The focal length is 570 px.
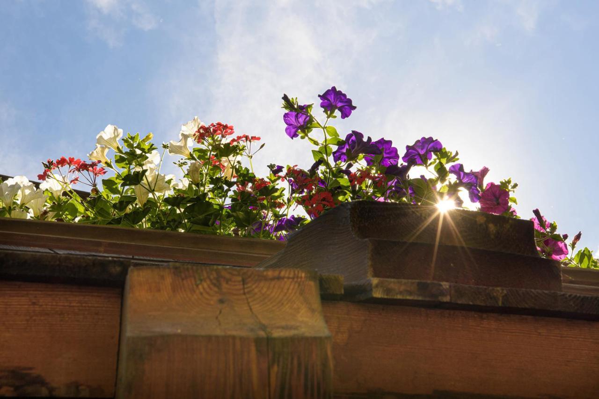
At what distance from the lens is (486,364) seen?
3.78 feet

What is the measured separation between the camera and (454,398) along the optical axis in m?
1.10

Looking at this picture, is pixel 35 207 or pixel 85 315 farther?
pixel 35 207

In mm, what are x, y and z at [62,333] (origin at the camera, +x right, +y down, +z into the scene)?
(-404, 228, 962)

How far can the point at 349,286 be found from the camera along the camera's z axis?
1083mm

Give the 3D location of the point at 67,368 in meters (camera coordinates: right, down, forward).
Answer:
(-0.39, 0.28, 0.94)

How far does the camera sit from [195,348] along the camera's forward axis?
0.84 meters

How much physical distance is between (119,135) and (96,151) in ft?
0.51

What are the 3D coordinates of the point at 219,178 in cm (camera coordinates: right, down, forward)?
(-42, -11, 299)

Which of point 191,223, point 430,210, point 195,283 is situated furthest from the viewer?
point 191,223

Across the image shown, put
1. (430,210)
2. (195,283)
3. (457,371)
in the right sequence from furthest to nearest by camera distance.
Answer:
1. (430,210)
2. (457,371)
3. (195,283)

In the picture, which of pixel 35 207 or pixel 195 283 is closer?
pixel 195 283

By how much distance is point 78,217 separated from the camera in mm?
3160

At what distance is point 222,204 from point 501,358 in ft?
6.79

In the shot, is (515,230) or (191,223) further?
(191,223)

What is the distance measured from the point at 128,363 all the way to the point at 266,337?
202 mm

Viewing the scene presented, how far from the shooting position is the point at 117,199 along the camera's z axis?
10.4 feet

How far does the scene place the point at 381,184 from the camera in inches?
110

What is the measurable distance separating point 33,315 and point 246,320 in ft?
1.22

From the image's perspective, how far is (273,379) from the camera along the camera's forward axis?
2.82 ft

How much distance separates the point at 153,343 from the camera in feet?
2.70

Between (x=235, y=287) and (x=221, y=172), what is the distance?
2.30 meters

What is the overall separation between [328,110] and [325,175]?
0.34 metres
